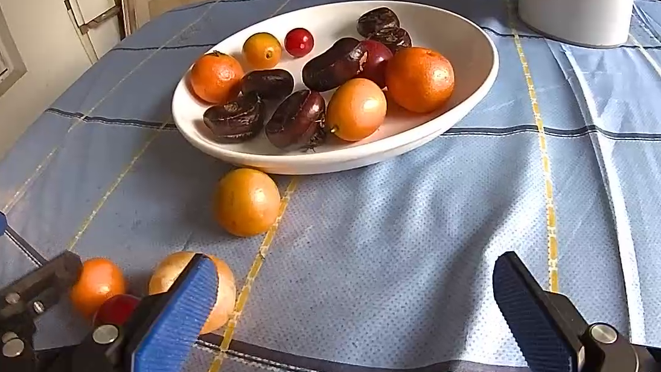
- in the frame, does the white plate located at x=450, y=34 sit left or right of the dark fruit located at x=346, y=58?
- right
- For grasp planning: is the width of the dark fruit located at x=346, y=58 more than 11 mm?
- yes
